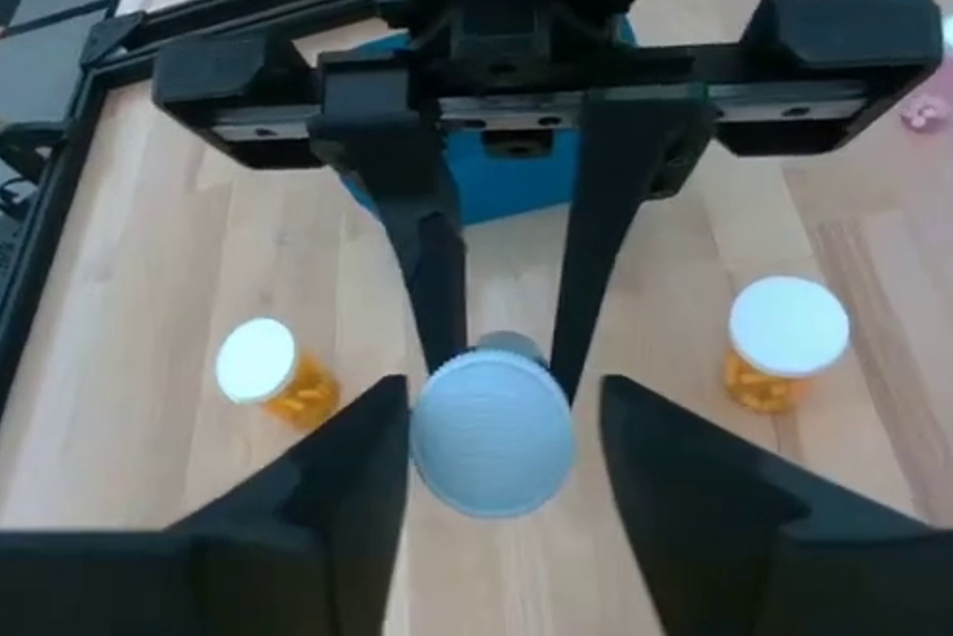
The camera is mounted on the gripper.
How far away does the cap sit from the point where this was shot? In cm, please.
About 10.4 cm
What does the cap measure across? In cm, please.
About 2.9 cm
